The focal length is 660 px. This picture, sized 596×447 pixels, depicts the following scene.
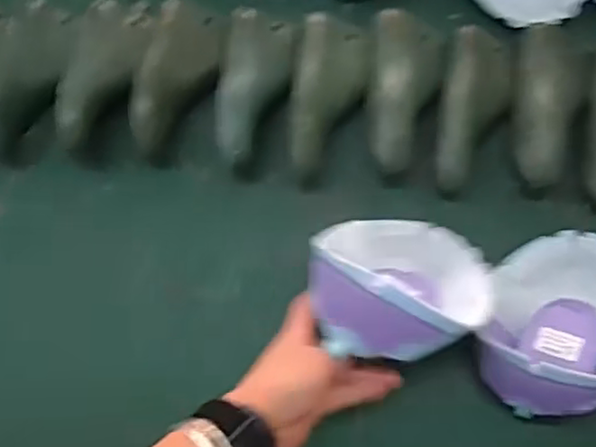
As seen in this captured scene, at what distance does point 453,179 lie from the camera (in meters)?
0.58

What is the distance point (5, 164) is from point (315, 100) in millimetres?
313

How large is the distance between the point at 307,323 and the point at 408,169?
0.617 ft

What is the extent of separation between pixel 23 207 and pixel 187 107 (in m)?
0.17

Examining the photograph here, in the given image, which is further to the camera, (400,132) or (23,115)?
(23,115)

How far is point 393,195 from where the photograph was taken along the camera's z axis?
25.02 inches

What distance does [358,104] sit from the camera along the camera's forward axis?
0.63 m

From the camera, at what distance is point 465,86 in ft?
1.92

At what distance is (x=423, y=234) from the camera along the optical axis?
1.922 ft

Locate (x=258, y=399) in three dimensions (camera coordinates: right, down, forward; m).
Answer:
(-0.025, 0.113, 0.430)

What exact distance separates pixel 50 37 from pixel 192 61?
14.8 cm

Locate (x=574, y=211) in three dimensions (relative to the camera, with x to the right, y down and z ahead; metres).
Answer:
(0.254, -0.011, 0.595)

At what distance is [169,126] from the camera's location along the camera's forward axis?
2.049 ft

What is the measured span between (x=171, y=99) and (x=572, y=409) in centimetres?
43.5

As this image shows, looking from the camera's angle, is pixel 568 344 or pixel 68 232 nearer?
pixel 568 344

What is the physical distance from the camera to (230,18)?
65.1 cm

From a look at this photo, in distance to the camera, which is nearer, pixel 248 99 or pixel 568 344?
pixel 568 344

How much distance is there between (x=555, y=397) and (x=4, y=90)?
551 millimetres

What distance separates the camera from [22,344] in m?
0.61

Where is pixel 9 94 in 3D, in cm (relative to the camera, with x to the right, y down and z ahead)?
(-26.5, -11.9, 63.2)

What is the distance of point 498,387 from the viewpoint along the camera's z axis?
21.22 inches
